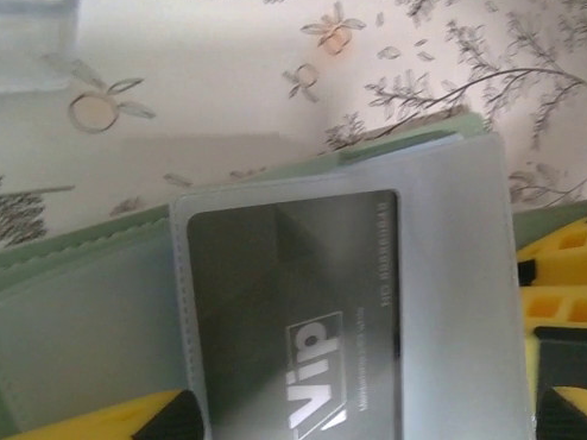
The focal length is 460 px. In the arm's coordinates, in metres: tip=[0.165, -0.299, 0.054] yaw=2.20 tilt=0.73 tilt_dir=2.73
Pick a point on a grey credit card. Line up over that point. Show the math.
Grey credit card: pixel (296, 278)
Where the gripper would land: (293, 366)
Error right in the picture ≈ 0.001 m
Error up in the picture ≈ 0.023 m
Picture right, in the arm's axes = (cos(yaw), sin(yaw)) = (cos(2.20), sin(2.20)) = (-0.589, 0.808)
Picture up, in the arm's axes = (-sin(yaw), cos(yaw)) = (-0.808, -0.589)
Move = error right × picture right + error up × picture up = 0.001 × (-0.589, 0.808) + 0.023 × (-0.808, -0.589) = (-0.019, -0.013) m
New position = tip + move = (0.165, -0.299) + (-0.019, -0.013) = (0.146, -0.312) m
Length of the move = √((-0.019)² + (-0.013)²) = 0.023 m
Lined up to begin with (within 0.02 m)? 0.023 ≥ 0.02, so no
